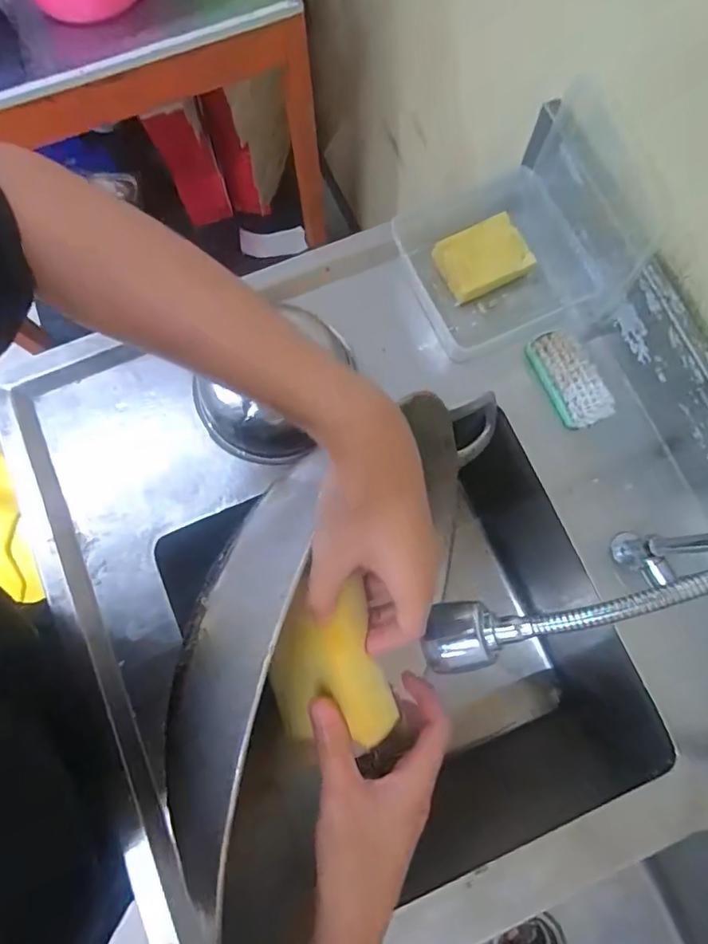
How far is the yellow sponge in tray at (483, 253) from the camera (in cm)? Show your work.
Endpoints: (442, 279), (523, 237)
Physical size ~ 11.5 cm
Size in pixels = sqrt((523 - 442)**2 + (279 - 237)**2) = 91 px
Focal length ~ 510 px
Distance from the camera = focal length * physical size / size in pixels = 510 * 11.5 / 91 = 64.5 cm
